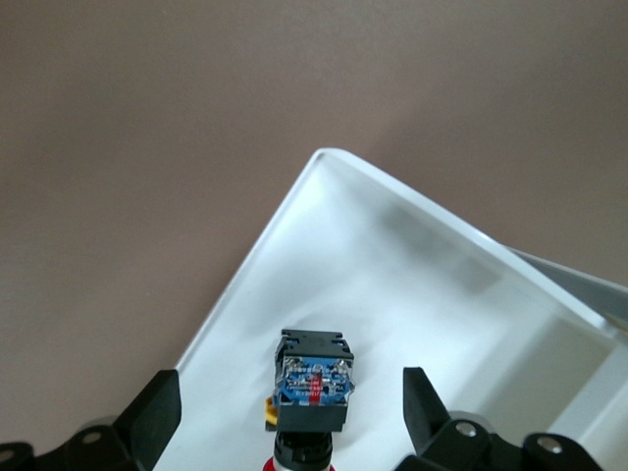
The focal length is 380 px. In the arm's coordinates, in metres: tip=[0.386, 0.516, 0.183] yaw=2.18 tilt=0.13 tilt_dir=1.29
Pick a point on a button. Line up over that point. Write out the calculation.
Button: pixel (293, 417)
Where the gripper would land: (290, 363)
Gap right in the image: about 0.001 m
Gap up in the image: about -0.020 m
Image right, in the arm's axes = (cos(yaw), sin(yaw)) = (cos(2.18), sin(2.18)) = (-0.572, 0.820)
Image up, in the arm's axes = (-sin(yaw), cos(yaw)) = (-0.820, -0.572)
Move = gap right * image right + gap up * image up = 0.001 * (-0.572, 0.820) + (-0.020) * (-0.820, -0.572) = (0.016, 0.012) m
Target = tip + move = (0.386, 0.516) + (0.016, 0.012) = (0.402, 0.528) m
Length of the move = sqrt(0.016^2 + 0.012^2) = 0.02000 m
Lined up to begin with (within 0.02 m)? 0.02000 >= 0.02, so no
